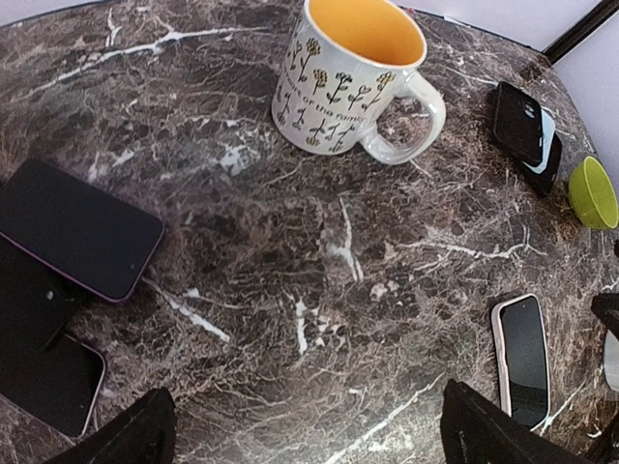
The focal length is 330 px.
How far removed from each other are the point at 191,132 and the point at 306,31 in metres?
0.131

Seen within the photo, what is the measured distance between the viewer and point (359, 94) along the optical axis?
19.8cm

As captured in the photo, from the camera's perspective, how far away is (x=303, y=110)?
230 millimetres

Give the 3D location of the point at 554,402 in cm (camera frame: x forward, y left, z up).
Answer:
(28.2, -30.5, -20.4)

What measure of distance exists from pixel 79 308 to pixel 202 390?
107 millimetres

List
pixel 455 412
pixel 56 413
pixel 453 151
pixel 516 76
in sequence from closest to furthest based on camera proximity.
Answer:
pixel 455 412 < pixel 56 413 < pixel 453 151 < pixel 516 76

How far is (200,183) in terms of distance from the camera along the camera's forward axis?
249 millimetres

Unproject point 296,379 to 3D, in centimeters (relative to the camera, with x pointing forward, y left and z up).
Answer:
(22.6, 0.4, -10.6)

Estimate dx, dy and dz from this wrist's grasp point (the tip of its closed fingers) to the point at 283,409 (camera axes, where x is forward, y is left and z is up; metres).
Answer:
(0.125, 0.015, -0.074)

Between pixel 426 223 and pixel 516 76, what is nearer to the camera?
pixel 426 223

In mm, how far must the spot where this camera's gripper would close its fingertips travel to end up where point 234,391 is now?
142

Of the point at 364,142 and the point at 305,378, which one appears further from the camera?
the point at 364,142

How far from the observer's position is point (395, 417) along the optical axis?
23.5cm

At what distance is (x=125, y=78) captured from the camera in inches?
10.09

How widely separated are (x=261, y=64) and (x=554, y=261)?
417mm

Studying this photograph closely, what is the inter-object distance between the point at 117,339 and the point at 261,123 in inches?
8.27

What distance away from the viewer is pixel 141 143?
245 mm

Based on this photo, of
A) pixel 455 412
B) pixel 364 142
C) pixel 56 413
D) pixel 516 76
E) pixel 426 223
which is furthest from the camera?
pixel 516 76

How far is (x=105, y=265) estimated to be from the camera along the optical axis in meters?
0.197

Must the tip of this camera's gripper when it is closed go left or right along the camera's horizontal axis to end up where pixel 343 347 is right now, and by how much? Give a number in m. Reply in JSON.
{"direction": "right", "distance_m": 0.030}

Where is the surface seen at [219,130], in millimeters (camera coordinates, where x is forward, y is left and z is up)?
(266, 70, 87)

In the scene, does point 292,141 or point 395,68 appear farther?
point 292,141

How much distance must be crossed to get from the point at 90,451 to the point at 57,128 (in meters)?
0.280

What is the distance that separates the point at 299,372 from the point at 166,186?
173 mm

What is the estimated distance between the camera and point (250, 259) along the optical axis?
9.57 inches

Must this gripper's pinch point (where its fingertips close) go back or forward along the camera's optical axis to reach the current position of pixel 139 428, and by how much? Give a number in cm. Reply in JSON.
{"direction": "back", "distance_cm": 2.2}

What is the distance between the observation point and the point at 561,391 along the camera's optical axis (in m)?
0.289
